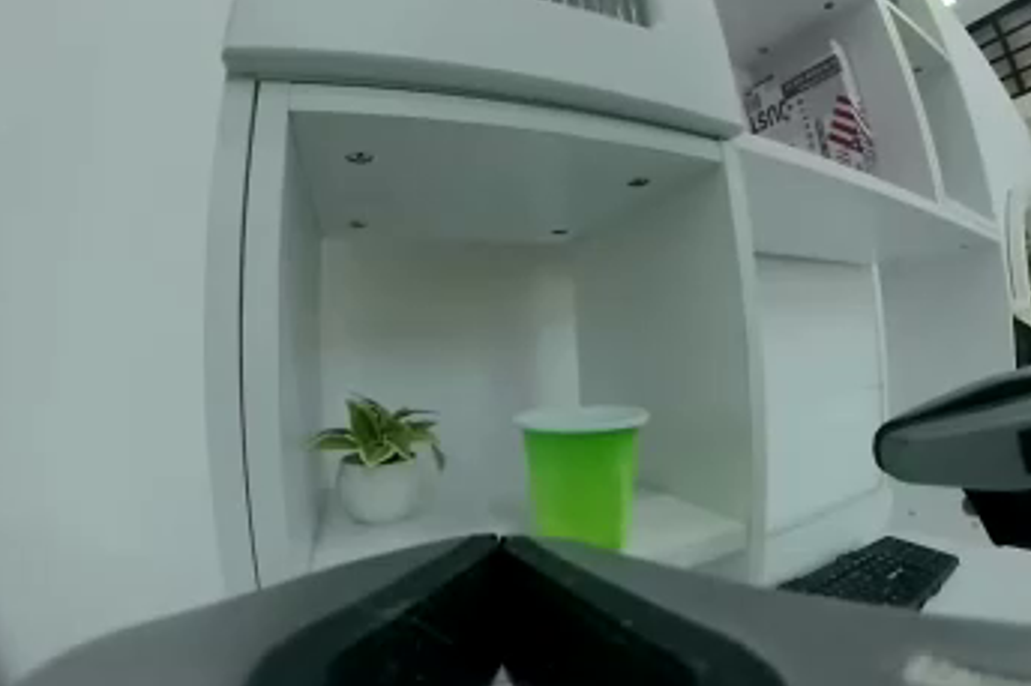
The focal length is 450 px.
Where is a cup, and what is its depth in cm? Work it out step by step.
Location: (579, 474)
Edge pixels: (525, 465), (635, 480)
Span in pixels = √((635 - 525)² + (480 - 465)²) = 111 px
Physical span ≈ 5.7 cm
Distance from the camera = focal length × physical span / span in pixels = 450 × 5.7 / 111 = 23.1 cm
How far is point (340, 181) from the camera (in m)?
0.27
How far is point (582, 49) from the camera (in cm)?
22.0
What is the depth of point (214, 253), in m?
0.17
